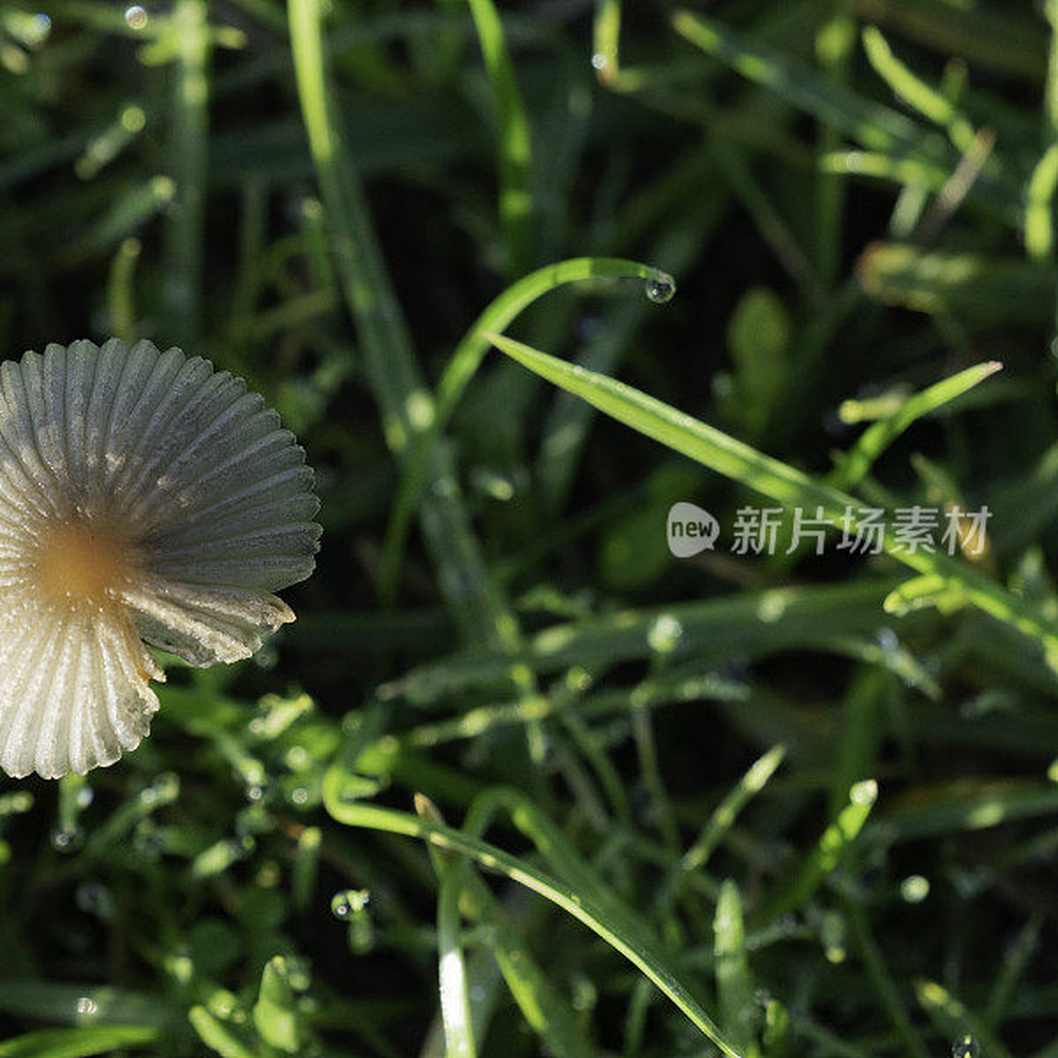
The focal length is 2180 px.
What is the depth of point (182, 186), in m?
0.127
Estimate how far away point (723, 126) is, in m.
0.132
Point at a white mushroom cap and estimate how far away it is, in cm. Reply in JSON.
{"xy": [85, 549], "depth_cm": 8.8}
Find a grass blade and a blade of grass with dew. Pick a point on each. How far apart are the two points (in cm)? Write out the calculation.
Grass blade: pixel (466, 371), depth: about 11.3 cm
Blade of grass with dew: pixel (692, 637), depth: about 11.9 cm
Offset across the image: about 1.9 cm
Depth offset = 11.9 - 11.3 = 0.6 cm
Straight-line distance = sqrt(offset across the image^2 + depth offset^2) = sqrt(1.9^2 + 0.6^2) = 2.0 cm
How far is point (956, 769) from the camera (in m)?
0.124
